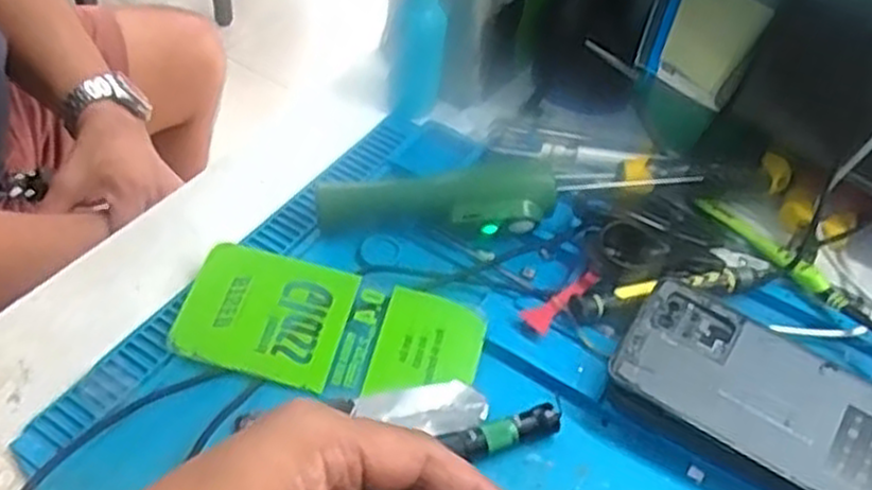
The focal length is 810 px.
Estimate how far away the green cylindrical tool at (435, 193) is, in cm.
46.3
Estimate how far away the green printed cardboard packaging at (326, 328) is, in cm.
41.5
